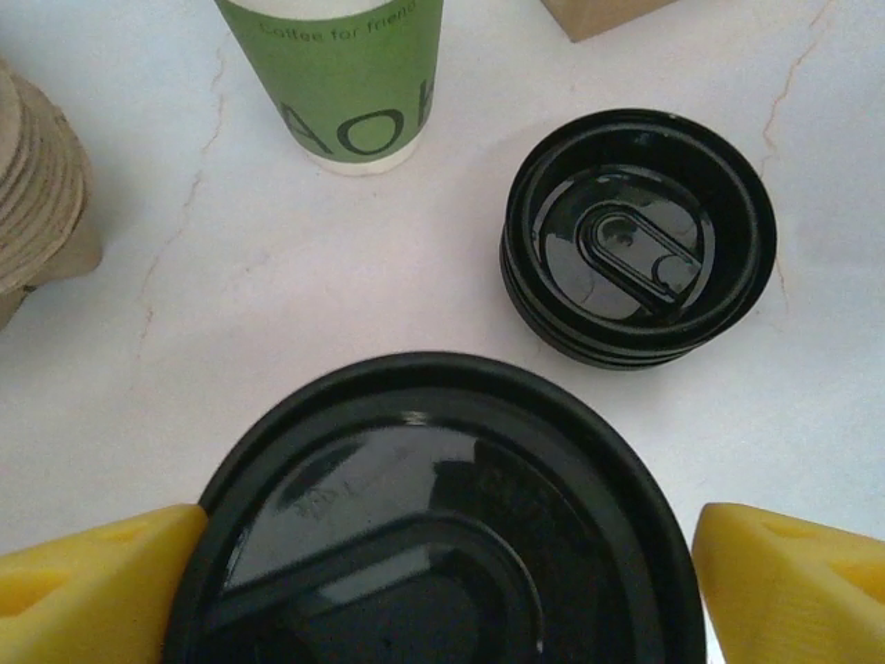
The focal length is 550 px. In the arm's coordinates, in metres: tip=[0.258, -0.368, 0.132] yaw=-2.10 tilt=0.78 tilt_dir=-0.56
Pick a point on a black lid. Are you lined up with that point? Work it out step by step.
Black lid: pixel (415, 457)
Where the gripper would land if it went straight down: (451, 533)
Gap right in the picture ≈ -0.006 m
Gap up in the picture ≈ 0.014 m
Picture right, in the arm's axes = (cos(yaw), sin(yaw)) = (cos(-2.10), sin(-2.10)) = (-0.505, -0.863)
Picture up, in the arm's axes = (-sin(yaw), cos(yaw)) = (0.863, -0.505)
Move = gap right · picture right + gap up · picture up = -0.006 · (-0.505, -0.863) + 0.014 · (0.863, -0.505) = (0.015, -0.002) m
New position = tip + move = (0.258, -0.368) + (0.015, -0.002) = (0.273, -0.370) m
Length of the move = √(0.015² + (-0.002)²) = 0.015 m
Lined up (within 0.02 m)? 0.015 < 0.02, so yes
